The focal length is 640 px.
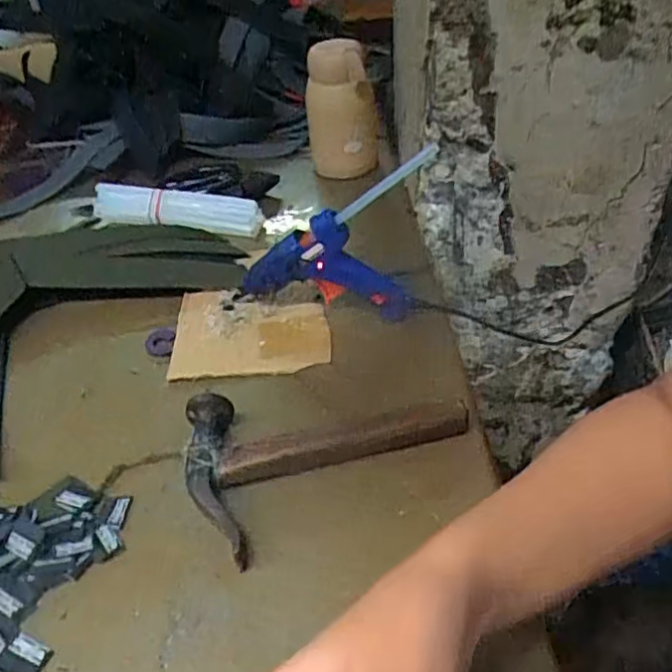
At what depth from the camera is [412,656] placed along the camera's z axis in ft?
0.708

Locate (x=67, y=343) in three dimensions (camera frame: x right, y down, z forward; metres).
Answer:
(-0.226, 0.006, 0.536)

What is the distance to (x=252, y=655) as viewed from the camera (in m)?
0.334

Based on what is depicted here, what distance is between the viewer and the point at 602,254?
0.601 m

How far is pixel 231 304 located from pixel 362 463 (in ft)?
0.670

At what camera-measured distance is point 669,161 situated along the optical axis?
0.545 meters

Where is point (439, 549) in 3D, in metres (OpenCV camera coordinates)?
(0.042, 0.087, 0.261)

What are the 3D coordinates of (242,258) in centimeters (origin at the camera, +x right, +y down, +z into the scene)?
(-9.0, -7.4, 61.1)

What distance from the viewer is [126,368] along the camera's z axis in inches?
20.31

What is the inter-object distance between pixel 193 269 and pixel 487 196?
0.271 metres

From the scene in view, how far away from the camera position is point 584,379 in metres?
0.707

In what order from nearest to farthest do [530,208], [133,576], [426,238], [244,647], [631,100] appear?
1. [244,647]
2. [133,576]
3. [631,100]
4. [530,208]
5. [426,238]

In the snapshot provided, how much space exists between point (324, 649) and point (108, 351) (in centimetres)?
37.0

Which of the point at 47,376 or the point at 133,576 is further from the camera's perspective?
the point at 47,376

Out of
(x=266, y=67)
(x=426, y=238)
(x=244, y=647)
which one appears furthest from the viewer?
(x=266, y=67)

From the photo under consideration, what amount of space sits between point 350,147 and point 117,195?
0.262m

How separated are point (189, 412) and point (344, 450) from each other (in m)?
0.112

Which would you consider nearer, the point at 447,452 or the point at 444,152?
the point at 447,452

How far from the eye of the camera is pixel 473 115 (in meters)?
0.508

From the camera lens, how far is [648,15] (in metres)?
0.463

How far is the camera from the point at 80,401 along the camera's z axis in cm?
49.9

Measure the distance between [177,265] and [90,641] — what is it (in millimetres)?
331

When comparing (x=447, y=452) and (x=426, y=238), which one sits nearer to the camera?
(x=447, y=452)
